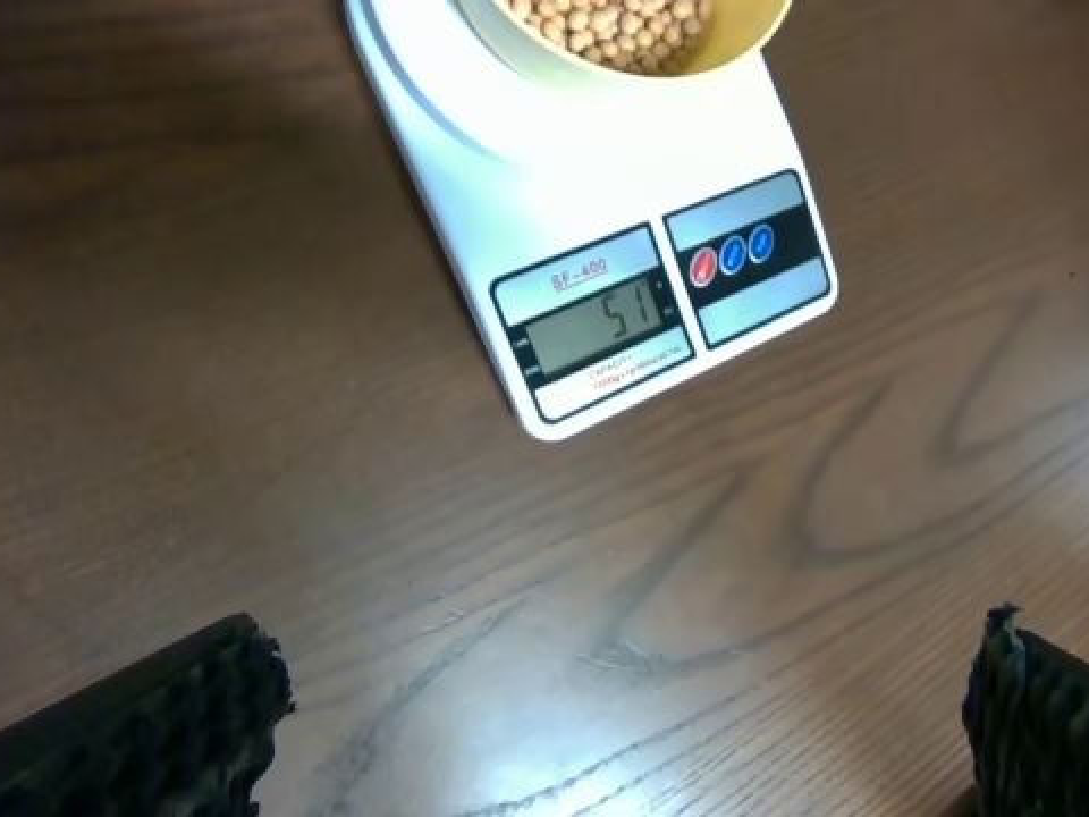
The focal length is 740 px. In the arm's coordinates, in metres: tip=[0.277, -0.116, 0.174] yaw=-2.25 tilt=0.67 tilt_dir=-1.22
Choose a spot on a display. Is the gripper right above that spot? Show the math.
Display: at (613, 316)
Going straight down, the gripper lands at: (436, 549)
Error right in the image ~ 0.058 m
Error up in the image ~ 0.087 m
Image right, in the arm's axes = (cos(yaw), sin(yaw)) = (cos(-2.25), sin(-2.25)) = (-0.628, -0.778)
Image up, in the arm's axes = (-sin(yaw), cos(yaw)) = (0.778, -0.628)
Move = error right * image right + error up * image up = 0.058 * (-0.628, -0.778) + 0.087 * (0.778, -0.628) = (0.031, -0.100) m
New position = tip + move = (0.277, -0.116) + (0.031, -0.100) = (0.308, -0.216) m
Distance to move = sqrt(0.031**2 + (-0.100)**2) = 0.105 m
Lined up (within 0.02 m)? 0.105 >= 0.02, so no
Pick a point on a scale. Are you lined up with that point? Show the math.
Scale: at (622, 212)
Going straight down, the gripper lands at: (436, 549)
Error right in the image ~ 0.059 m
Error up in the image ~ 0.126 m
Image right, in the arm's axes = (cos(yaw), sin(yaw)) = (cos(-2.25), sin(-2.25)) = (-0.628, -0.778)
Image up, in the arm's axes = (-sin(yaw), cos(yaw)) = (0.778, -0.628)
Move = error right * image right + error up * image up = 0.059 * (-0.628, -0.778) + 0.126 * (0.778, -0.628) = (0.061, -0.125) m
New position = tip + move = (0.277, -0.116) + (0.061, -0.125) = (0.338, -0.241) m
Distance to move = sqrt(0.061**2 + (-0.125)**2) = 0.139 m
Lined up (within 0.02 m)? 0.139 >= 0.02, so no
